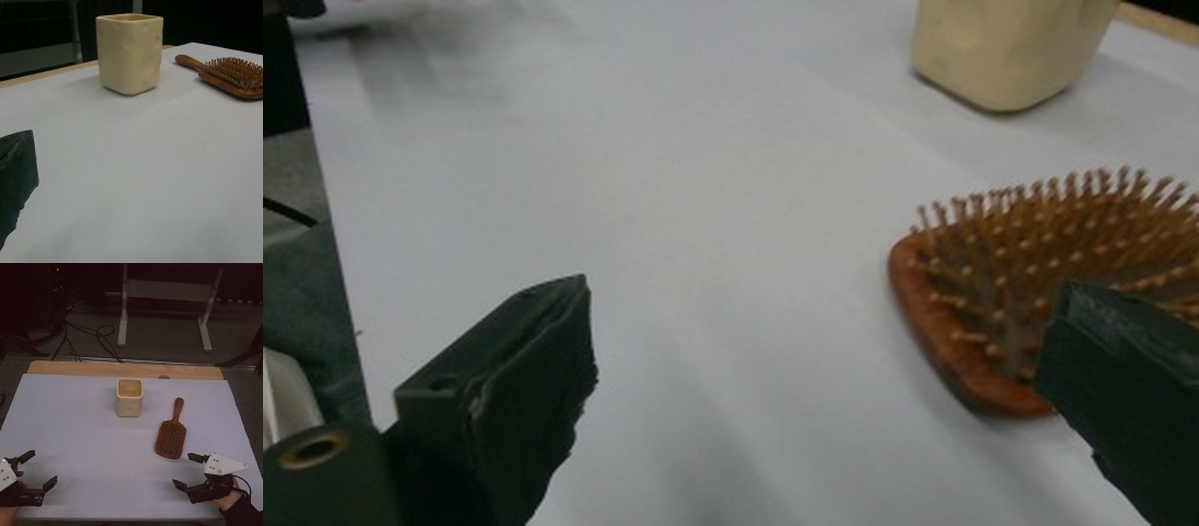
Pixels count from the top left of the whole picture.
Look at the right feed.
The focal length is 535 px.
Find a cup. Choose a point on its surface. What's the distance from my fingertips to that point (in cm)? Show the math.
Where the fingertips would meet: pixel (804, 304), depth ≈ 11.2 cm
Cup: pixel (1011, 37), depth ≈ 26.3 cm
Ahead = object depth − fingertip depth = 26.3 − 11.2 = 15.1 cm
Right of the fingertips ≈ 11.5 cm
Down from the fingertips ≈ -12.4 cm
Total distance = √(ahead² + right² + down²) = √(15.1² + 11.5² + (-12.4)²) = 22.7 cm
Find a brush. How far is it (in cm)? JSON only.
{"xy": [1038, 275], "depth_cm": 18.9}
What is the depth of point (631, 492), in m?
0.159
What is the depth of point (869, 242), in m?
0.231
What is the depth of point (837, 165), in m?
0.269
